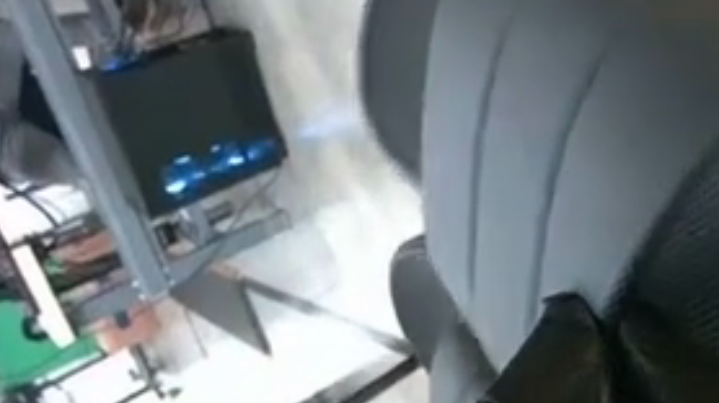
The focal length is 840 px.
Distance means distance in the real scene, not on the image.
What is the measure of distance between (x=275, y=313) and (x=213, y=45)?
139.4 centimetres

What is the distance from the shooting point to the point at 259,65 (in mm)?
2936

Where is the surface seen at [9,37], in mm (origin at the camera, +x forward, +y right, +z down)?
(2816, -1049, -506)

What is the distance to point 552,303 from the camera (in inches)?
3.94

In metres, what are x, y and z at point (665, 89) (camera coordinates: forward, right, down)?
(0.094, 0.036, -0.013)

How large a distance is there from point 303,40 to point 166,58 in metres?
0.458

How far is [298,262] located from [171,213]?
59.6 centimetres

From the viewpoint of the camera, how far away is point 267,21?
9.123ft

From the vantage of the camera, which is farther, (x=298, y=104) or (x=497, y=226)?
(x=298, y=104)

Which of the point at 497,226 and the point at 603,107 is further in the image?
the point at 497,226

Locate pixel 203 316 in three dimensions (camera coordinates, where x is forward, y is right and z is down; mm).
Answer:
(4307, -731, 560)

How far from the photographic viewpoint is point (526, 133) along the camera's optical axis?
115 mm

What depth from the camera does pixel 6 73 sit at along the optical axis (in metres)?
2.834

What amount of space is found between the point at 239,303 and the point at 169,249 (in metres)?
0.842

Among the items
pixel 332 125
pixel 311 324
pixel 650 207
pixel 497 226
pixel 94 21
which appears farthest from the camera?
pixel 311 324

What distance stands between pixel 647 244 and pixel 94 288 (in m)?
3.232

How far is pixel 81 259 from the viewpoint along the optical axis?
3.128m

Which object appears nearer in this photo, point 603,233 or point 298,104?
point 603,233

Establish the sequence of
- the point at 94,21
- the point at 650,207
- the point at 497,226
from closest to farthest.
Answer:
1. the point at 650,207
2. the point at 497,226
3. the point at 94,21

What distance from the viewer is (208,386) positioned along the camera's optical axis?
4.502 m

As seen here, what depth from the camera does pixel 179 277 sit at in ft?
10.199

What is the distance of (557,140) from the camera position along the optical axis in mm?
108

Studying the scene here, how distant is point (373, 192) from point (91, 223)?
1135 mm
